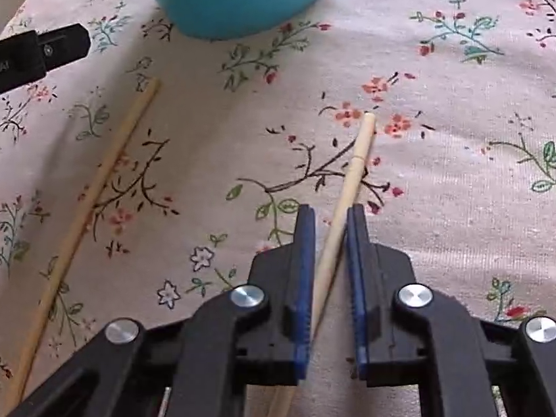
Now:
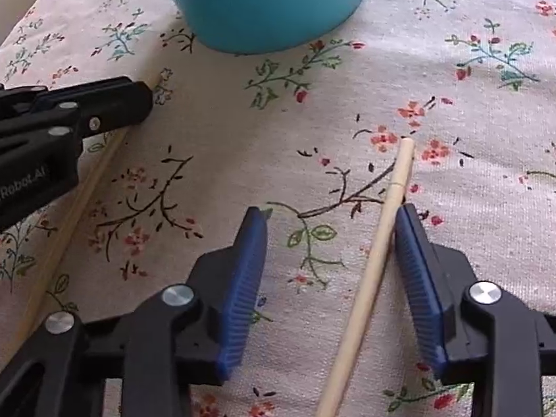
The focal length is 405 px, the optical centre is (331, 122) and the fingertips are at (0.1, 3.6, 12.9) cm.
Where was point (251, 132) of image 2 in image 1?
[224, 113]
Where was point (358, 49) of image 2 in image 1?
[324, 30]
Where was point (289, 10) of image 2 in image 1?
out of view
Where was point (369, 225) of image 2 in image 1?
[332, 198]
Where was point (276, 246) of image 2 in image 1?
[244, 220]
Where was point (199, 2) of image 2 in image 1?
out of view
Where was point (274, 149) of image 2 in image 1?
[245, 129]
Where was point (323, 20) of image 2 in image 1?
[291, 4]
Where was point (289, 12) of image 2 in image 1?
out of view
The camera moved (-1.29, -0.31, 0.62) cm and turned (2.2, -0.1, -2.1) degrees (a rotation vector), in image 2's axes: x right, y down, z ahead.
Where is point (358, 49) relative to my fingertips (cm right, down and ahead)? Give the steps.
Same point in image 1: (324, 30)
Lens distortion: small
Without the rotation = (324, 30) rotated by (-2.2, 0.1, 2.1) degrees = (328, 46)
Shift in x = 328 - 358 = -30 px
Pixels from centre = 328 - 331 = -3 px
Depth = (focal length * move right - pixels from centre * move ahead) / shift = (405 * (-1.29) - (-3) * 0.62) / (-30) = (-522.45 - (-1.86)) / (-30) = -520.59 / (-30) = 17.4 cm
Right of the camera = (x - centre x) * depth / focal length = (358 - 331) * 17.4 / 405 = 1.2 cm
Down from the camera = (y - centre y) * depth / focal length = (49 - 122) * 17.4 / 405 = -3.1 cm
Offset = (right, down, depth) - fingertips = (1.2, -3.1, 17.4) - (0.1, 3.6, 12.9) = (1.1, -6.7, 4.5) cm
Between the fingers? no
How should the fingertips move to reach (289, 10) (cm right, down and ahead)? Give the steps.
Same point in image 1: out of view, so can't triangulate
Estimated depth: about 16.8 cm
Right of the camera: about -1.8 cm
Down from the camera: about -4.8 cm
Offset = (right, down, depth) - fingertips = (-1.8, -4.8, 16.8) - (0.1, 3.6, 12.9) = (-1.9, -8.4, 3.9) cm
Between the fingers? no
